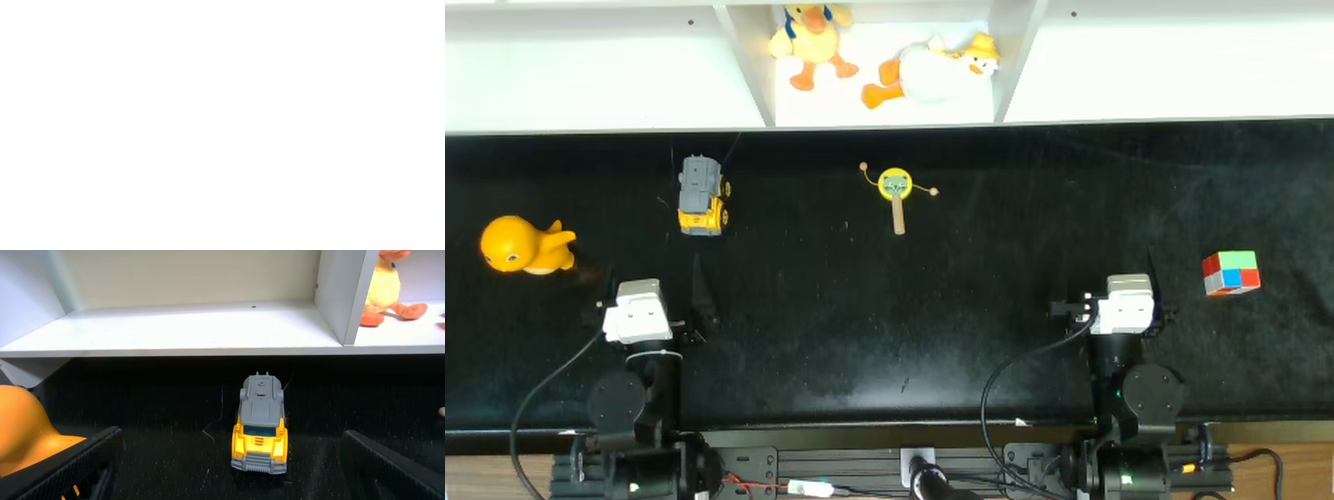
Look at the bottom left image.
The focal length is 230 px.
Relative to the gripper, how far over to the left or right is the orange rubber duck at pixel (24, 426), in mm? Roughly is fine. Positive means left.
161

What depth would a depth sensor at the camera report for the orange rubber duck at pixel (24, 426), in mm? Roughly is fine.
181

